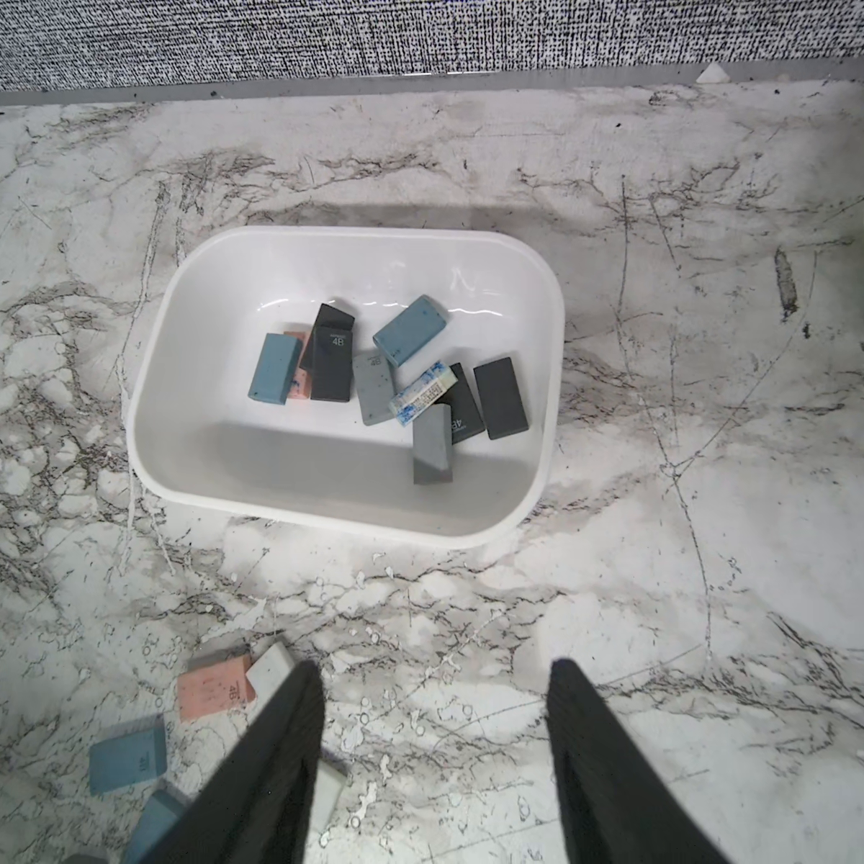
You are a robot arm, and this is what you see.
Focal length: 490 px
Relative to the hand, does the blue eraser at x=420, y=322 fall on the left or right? Left
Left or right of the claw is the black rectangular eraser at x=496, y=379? Right
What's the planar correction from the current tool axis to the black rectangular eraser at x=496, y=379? 3.5 cm to the right, 3.0 cm down
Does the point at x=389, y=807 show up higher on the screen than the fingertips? No
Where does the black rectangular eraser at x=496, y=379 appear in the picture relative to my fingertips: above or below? Above
